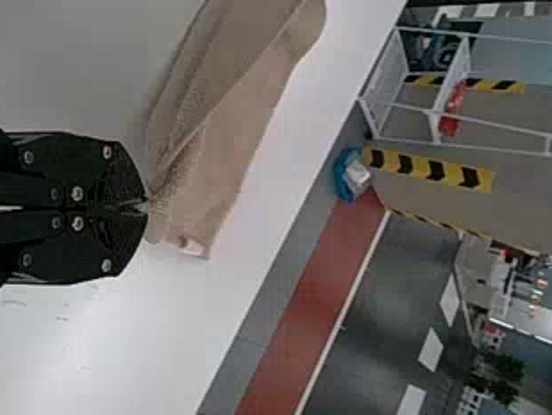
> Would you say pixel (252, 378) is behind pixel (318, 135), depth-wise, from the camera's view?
Yes
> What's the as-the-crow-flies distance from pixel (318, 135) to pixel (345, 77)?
0.111 meters
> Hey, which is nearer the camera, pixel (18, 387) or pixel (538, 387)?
Pixel (18, 387)
